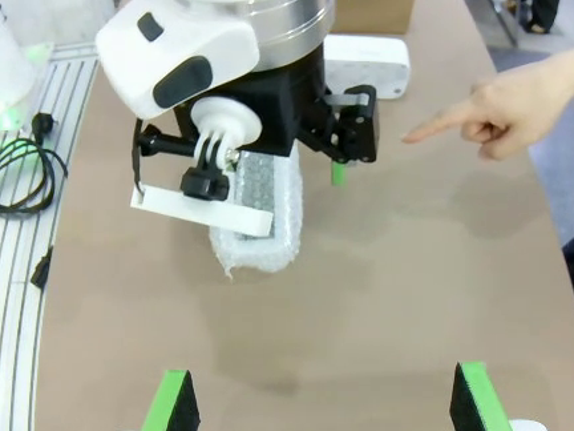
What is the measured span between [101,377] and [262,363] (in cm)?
16.3

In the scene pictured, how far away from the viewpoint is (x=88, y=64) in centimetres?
86.0

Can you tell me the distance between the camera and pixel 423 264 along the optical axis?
0.508m

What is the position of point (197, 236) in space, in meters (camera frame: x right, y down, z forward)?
(-0.098, 0.022, 0.524)

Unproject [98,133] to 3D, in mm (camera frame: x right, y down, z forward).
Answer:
(-247, -108, 600)

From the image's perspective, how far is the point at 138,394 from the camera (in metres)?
0.434

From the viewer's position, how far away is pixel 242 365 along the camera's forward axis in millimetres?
452

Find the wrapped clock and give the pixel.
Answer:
[258, 213]

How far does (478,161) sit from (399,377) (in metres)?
0.298

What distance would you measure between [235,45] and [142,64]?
47mm

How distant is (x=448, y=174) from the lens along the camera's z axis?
57.0 cm

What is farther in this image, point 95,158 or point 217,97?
point 95,158

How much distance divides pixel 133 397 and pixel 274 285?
183 millimetres

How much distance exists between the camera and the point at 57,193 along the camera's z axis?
2.333ft

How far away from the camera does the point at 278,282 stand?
496 millimetres

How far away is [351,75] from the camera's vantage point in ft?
1.948

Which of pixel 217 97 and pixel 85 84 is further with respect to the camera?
pixel 85 84

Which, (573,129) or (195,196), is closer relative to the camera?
(195,196)
